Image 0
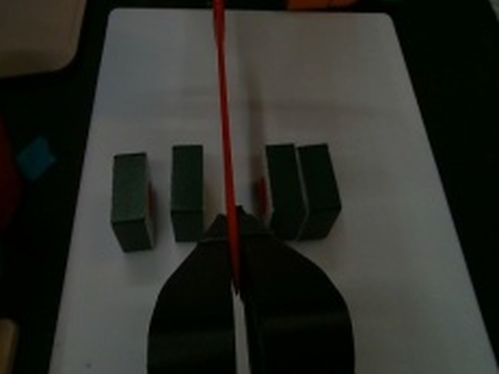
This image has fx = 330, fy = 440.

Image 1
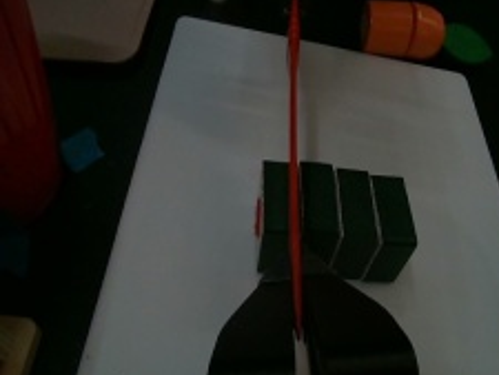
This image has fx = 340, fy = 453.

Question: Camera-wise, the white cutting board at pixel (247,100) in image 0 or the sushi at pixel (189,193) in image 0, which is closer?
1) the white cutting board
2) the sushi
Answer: 2) the sushi

